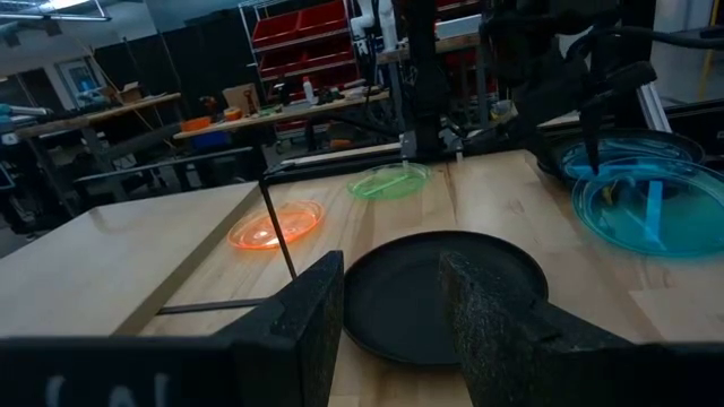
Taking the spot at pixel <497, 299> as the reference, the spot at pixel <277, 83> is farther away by 3.50m.
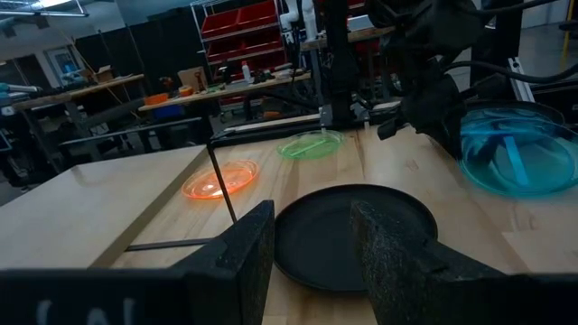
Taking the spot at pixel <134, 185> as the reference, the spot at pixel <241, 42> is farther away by 3.28m.
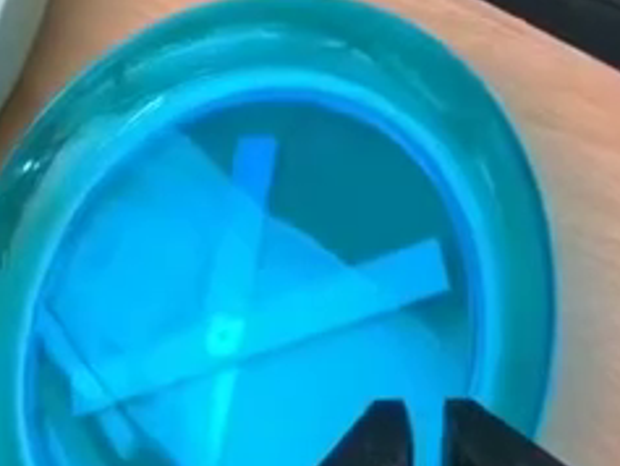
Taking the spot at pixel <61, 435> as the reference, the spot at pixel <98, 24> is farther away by 0.04m.
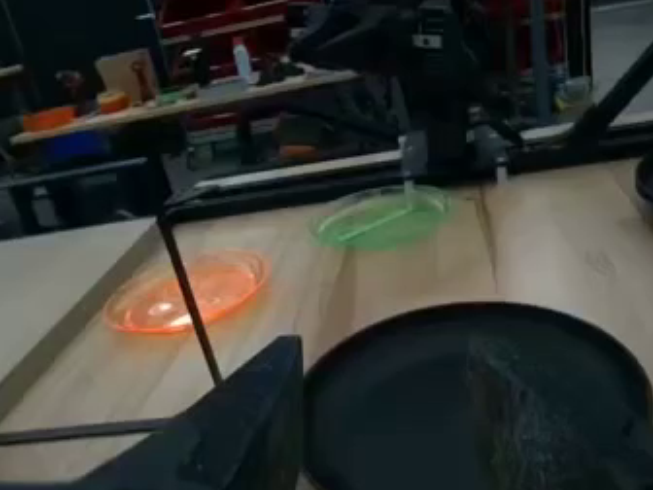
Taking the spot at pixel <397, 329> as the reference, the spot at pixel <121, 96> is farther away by 2.88m.
